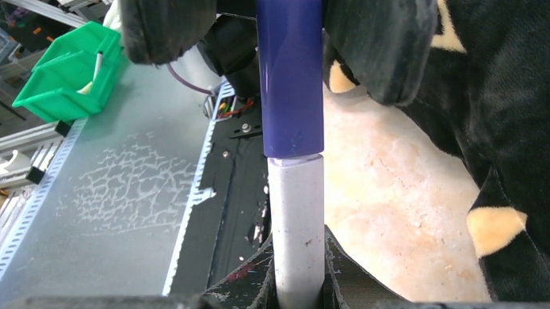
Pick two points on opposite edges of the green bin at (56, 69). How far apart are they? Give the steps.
Real span ~ 26.2 cm
Edges: (48, 122), (104, 26)
Apparent span = sqrt((104 - 48)**2 + (122 - 26)**2) = 111 px
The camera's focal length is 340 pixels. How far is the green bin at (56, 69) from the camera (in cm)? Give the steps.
Distance from the camera = focal length * real span / apparent span = 340 * 26.2 / 111 = 80.3 cm
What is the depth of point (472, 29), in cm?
25.2
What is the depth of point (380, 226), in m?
0.366
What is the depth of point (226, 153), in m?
0.505
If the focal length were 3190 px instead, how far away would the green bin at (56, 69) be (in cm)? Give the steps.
Distance from the camera = focal length * real span / apparent span = 3190 * 26.2 / 111 = 753.0 cm
